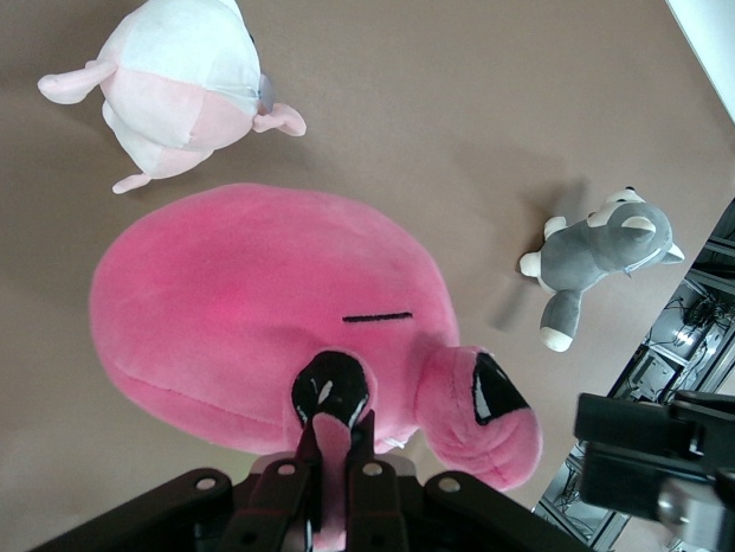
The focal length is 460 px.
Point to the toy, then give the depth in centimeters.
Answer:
(258,312), 18.4 centimeters

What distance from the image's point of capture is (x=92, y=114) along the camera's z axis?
40.3 cm

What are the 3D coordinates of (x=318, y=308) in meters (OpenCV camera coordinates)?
(-0.020, 0.013, 0.187)

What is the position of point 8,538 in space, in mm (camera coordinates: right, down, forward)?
(-397, 290, 506)

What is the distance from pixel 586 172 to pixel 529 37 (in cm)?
25.4

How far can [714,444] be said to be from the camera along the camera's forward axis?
201 mm

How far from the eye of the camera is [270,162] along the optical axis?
1.614ft

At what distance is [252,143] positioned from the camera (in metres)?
0.48

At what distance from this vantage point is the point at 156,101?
28.8cm

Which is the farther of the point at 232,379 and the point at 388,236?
the point at 388,236

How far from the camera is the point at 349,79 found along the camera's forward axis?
50.1 centimetres

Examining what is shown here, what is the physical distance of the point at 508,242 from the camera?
0.72m

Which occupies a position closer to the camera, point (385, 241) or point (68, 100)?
point (385, 241)

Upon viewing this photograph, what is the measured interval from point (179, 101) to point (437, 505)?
0.920ft

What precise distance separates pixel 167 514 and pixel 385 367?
0.336 feet

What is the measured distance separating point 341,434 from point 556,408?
0.97 m

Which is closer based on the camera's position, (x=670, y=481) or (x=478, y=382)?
(x=478, y=382)

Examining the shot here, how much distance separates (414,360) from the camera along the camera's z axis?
19.2cm
